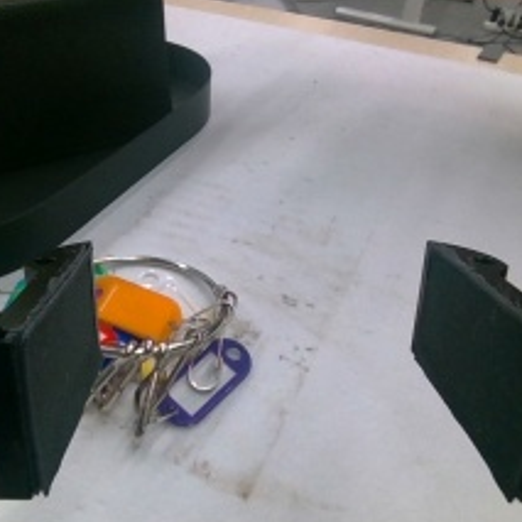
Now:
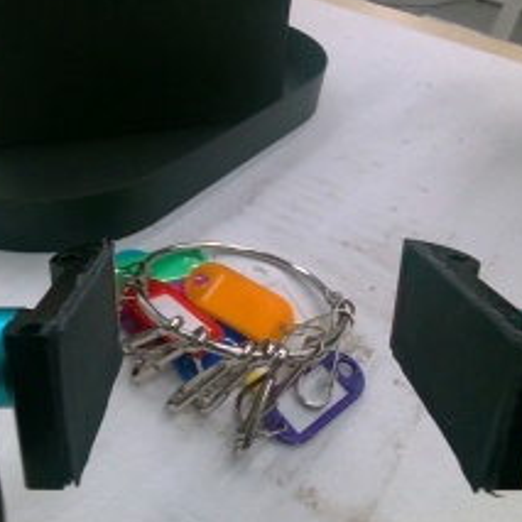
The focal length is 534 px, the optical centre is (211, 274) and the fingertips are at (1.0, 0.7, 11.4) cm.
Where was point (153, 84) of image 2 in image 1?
[46, 117]
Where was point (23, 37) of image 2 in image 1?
out of view
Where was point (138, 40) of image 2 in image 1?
[25, 78]
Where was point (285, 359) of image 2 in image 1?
[166, 351]
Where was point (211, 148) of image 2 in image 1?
[106, 168]
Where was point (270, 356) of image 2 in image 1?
[150, 350]
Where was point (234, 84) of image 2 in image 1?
[123, 105]
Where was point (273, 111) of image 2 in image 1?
[163, 126]
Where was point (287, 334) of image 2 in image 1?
[175, 329]
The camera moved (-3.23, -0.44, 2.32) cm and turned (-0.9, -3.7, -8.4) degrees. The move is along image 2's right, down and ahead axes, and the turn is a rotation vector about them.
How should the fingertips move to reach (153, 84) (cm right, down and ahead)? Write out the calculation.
In image 1: (46, 117)
Lens distortion: small
With the camera's turn undone = (46, 117) rotated by (0.9, 3.7, 8.4) degrees = (107, 91)
Shift in x = 107 - 153 = -46 px
Pixels from centre = 107 - 211 = -104 px
Depth = (focal length * move right - pixels from centre * move ahead) / shift = (534 * (-3.23) - (-104) * 2.32) / (-46) = (-1724.82 - (-241.28)) / (-46) = -1483.54 / (-46) = 32.3 cm
Right of the camera = (x - centre x) * depth / focal length = (153 - 211) * 32.3 / 534 = -3.5 cm
Down from the camera = (y - centre y) * depth / focal length = (84 - 274) * 32.3 / 534 = -11.5 cm
From the fingertips = (right, down, depth) - fingertips = (-3.5, -11.5, 32.3) - (1.0, 0.7, 11.4) = (-4.5, -12.2, 20.9) cm
Between the fingers? no
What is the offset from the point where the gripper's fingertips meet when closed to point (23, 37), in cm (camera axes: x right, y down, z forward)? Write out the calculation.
In image 1: out of view, so can't triangulate
Depth: about 29.4 cm
Right of the camera: about -10.4 cm
Down from the camera: about -13.2 cm
From the fingertips = (right, down, depth) - fingertips = (-10.4, -13.2, 29.4) - (1.0, 0.7, 11.4) = (-11.4, -13.9, 18.0) cm
Between the fingers? no
